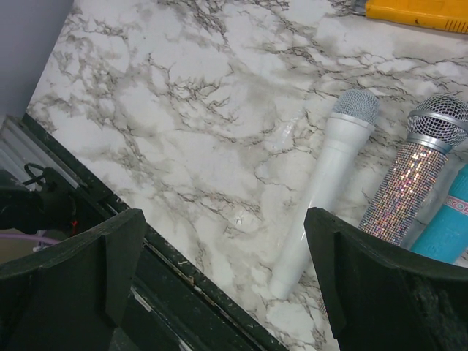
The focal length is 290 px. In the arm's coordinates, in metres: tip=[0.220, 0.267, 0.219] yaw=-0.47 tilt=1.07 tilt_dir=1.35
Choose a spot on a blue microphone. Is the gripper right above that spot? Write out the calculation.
Blue microphone: pixel (442, 241)
Where the gripper would land: (305, 216)
Error right in the picture ≈ 0.125 m
Error up in the picture ≈ -0.025 m
Picture right, in the arm's axes = (cos(yaw), sin(yaw)) = (cos(-0.47), sin(-0.47)) = (0.892, -0.453)
Picture up, in the arm's axes = (-sin(yaw), cos(yaw)) = (0.453, 0.892)
Move = error right × picture right + error up × picture up = 0.125 × (0.892, -0.453) + (-0.025) × (0.453, 0.892) = (0.100, -0.079) m
Goal = tip + move = (0.220, 0.267) + (0.100, -0.079) = (0.320, 0.188) m
Distance to move = √(0.100² + (-0.079)²) = 0.127 m
Lined up (within 0.02 m)? 0.127 ≥ 0.02, so no
